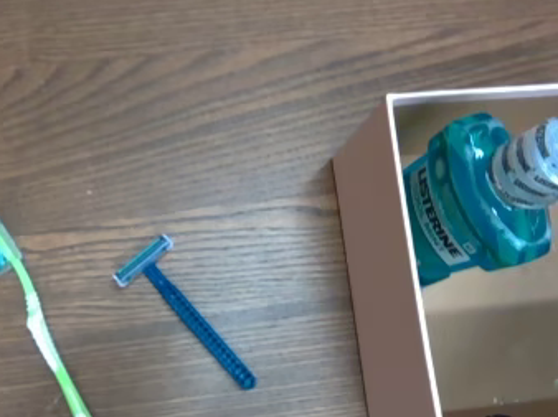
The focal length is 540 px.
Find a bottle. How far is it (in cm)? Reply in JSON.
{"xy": [487, 178], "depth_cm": 24.1}
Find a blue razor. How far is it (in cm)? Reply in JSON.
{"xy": [142, 264], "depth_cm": 34.4}
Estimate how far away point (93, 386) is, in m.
0.345
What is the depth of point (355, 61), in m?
0.401
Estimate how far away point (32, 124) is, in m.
0.373
